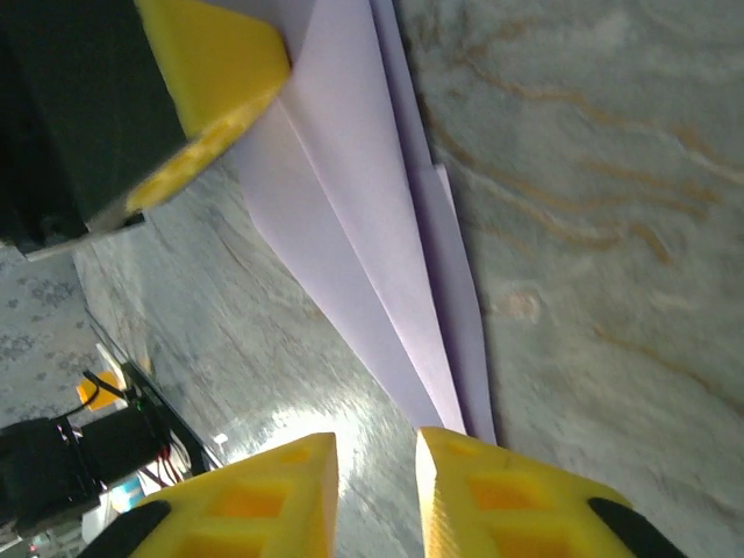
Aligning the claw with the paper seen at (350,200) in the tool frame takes 0.8 cm left and 3.6 cm up.
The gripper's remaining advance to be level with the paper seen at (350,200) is 5.9 cm.
